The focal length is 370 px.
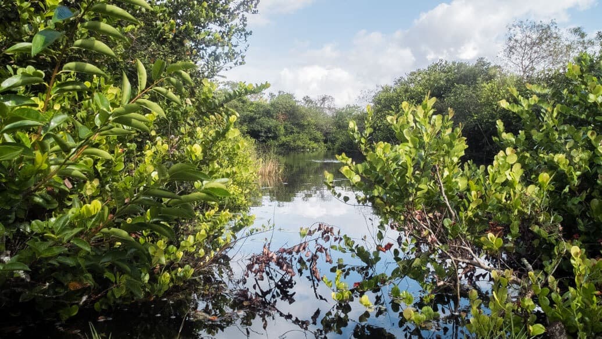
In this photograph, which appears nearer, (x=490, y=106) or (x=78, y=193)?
(x=78, y=193)

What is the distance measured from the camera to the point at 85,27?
1207 millimetres

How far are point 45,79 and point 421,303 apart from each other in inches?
129

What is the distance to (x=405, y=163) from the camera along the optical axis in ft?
7.71

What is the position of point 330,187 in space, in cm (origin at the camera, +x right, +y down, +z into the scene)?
(23, 13, 277)

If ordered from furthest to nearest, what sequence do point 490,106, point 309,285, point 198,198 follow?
1. point 490,106
2. point 309,285
3. point 198,198

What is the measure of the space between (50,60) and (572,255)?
120 inches

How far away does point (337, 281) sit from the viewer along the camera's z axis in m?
2.64

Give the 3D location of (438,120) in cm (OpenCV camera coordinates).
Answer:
(91, -32, 240)

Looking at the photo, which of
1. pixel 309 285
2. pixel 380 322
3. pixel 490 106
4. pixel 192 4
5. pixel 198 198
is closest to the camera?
pixel 198 198

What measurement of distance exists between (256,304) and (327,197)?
658 centimetres

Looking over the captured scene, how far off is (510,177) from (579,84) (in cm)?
103

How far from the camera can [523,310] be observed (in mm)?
2166

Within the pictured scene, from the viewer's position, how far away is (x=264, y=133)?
35.2 meters

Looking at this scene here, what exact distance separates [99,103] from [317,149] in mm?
35104

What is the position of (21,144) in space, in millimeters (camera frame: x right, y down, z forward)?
(-817, -72, 1067)

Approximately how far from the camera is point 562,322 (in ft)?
5.98

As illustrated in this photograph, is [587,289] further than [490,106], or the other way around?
[490,106]

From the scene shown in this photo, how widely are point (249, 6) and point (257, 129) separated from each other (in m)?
28.3

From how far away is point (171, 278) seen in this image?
286 cm

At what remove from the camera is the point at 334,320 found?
2.78 metres

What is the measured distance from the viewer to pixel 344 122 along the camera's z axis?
38.2 meters

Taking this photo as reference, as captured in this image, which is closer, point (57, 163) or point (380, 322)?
point (57, 163)
